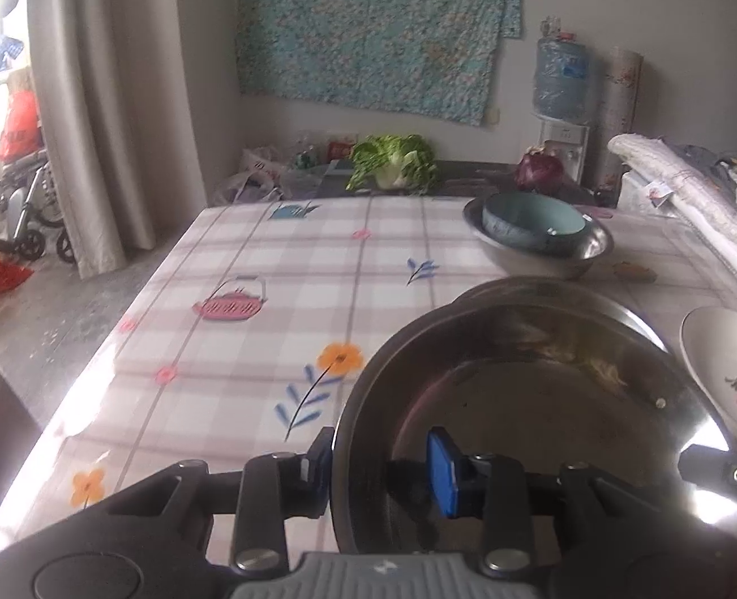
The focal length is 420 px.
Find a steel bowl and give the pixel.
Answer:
(596,247)

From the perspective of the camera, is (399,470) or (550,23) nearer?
(399,470)

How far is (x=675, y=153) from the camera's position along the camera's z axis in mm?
696

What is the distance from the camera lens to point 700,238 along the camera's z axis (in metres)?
0.53

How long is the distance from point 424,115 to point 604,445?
2.09 metres

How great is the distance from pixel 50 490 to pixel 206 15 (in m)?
1.91

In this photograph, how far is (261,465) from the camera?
0.302 feet

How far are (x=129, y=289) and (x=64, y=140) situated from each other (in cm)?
61.4

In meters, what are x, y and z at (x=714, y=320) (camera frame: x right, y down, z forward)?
(0.339, 0.012, 0.312)

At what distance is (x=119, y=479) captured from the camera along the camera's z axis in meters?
0.24

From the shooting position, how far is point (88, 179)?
4.045 ft

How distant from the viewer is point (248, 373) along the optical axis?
1.054 ft

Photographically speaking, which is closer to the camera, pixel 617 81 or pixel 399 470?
pixel 399 470

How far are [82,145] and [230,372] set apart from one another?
137.9cm

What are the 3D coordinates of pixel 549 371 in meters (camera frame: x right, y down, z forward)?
(0.087, 0.034, 0.189)

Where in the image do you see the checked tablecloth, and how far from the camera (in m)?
(265,302), 0.400 m

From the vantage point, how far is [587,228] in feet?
1.30

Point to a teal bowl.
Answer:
(532, 220)

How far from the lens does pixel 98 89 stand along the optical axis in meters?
1.14

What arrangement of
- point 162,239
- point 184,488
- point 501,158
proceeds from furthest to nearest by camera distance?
point 501,158 → point 162,239 → point 184,488
